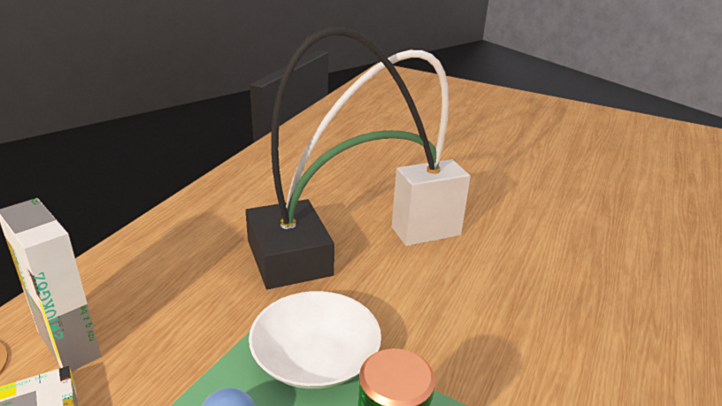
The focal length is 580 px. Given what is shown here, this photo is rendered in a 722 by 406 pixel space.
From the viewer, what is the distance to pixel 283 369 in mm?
649

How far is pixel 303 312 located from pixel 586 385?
13.38 inches

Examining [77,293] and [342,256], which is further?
[342,256]

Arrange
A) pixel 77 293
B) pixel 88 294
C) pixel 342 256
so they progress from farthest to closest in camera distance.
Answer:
pixel 342 256
pixel 88 294
pixel 77 293

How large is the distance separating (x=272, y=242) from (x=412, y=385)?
33.5cm

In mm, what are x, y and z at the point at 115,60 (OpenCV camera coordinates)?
(-1097, -636, 2588)

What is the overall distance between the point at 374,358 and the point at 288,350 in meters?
0.19

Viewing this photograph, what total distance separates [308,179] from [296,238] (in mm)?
82

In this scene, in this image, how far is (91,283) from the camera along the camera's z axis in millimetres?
770

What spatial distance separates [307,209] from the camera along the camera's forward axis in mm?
839

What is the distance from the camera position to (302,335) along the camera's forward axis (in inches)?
27.45

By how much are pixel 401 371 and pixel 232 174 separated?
2.065ft

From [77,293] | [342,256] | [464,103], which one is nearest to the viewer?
[77,293]

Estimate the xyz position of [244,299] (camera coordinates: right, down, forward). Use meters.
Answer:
(-0.152, 0.126, 0.755)

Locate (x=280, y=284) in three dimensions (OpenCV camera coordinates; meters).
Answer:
(-0.108, 0.109, 0.774)

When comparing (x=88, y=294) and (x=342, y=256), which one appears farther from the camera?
(x=342, y=256)

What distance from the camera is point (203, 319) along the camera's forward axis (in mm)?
720

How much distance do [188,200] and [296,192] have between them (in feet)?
0.90

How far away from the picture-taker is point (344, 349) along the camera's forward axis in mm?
680

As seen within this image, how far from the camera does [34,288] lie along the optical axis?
585mm

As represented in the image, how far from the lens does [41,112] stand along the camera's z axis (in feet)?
8.16

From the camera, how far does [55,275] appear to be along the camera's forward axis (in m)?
0.58

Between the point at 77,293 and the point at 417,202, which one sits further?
the point at 417,202
